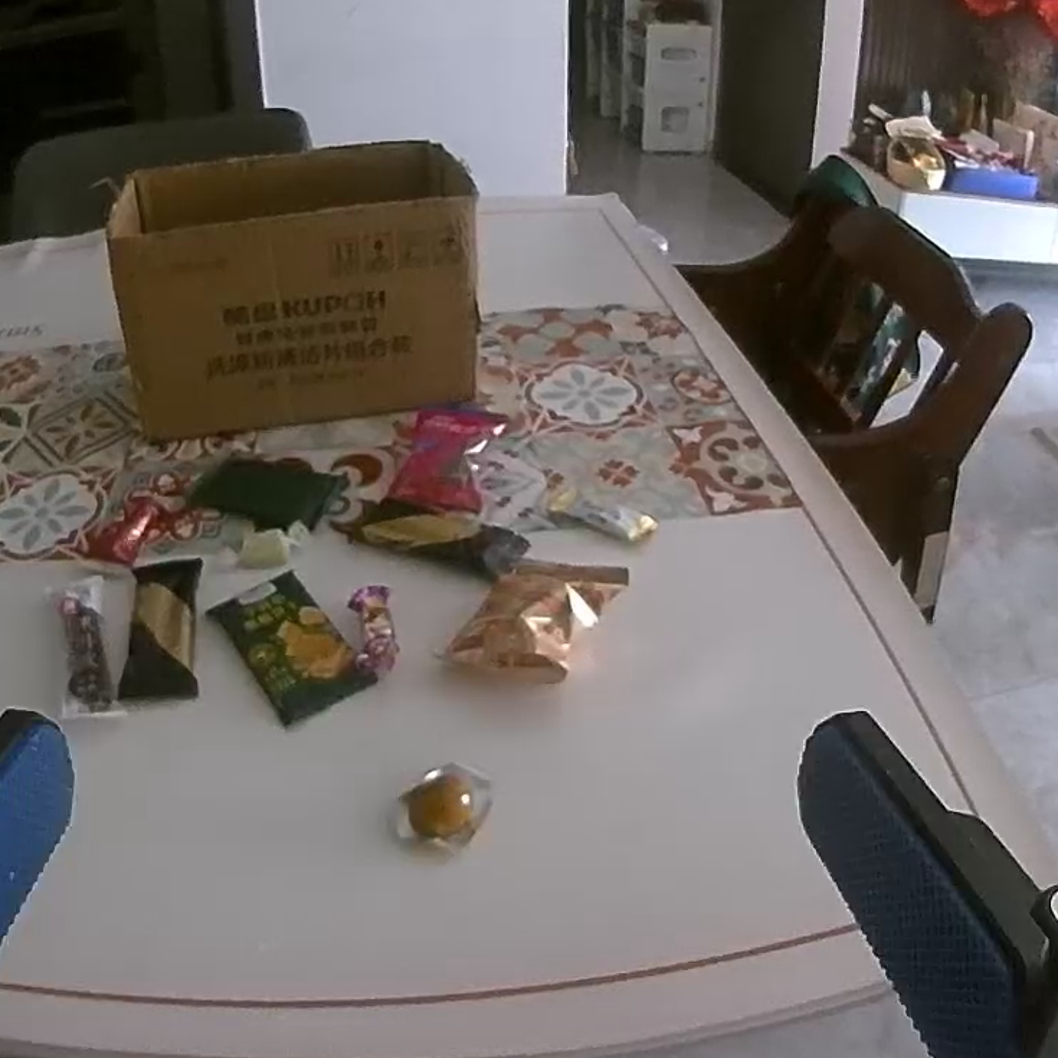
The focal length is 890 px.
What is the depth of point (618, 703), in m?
0.390
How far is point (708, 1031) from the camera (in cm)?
25.8
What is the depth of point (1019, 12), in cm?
203.3
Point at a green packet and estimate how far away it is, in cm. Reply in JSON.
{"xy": [307, 667], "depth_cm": 40.5}
